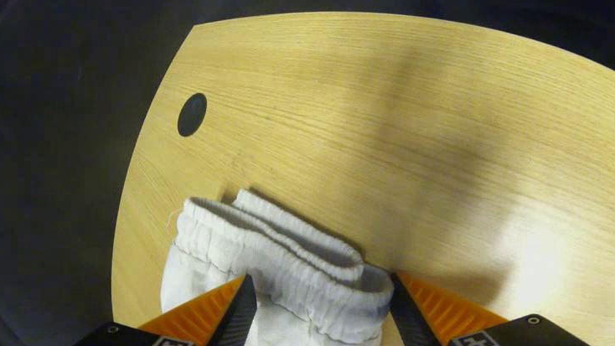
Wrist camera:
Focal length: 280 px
### how far the elastic waist @ column 287, row 261 from the white trousers @ column 287, row 337
I need it in mm.
Around 56 millimetres

### Next, the distance between the point at column 303, row 272 and the point at column 385, row 286. I need it in mm.
Around 46 millimetres

### Estimate depth: the white trousers @ column 287, row 337. I need it in mm.
Around 134 millimetres

### Please verify whether the lens is less than 320 millimetres from the elastic waist @ column 287, row 261. (yes/no)
Yes

### Quick one: depth of the point at column 176, row 138 in mm?
Around 285 millimetres

### How much more distant than the point at column 532, row 101 is the point at column 279, row 121 in mm?
Around 93 millimetres

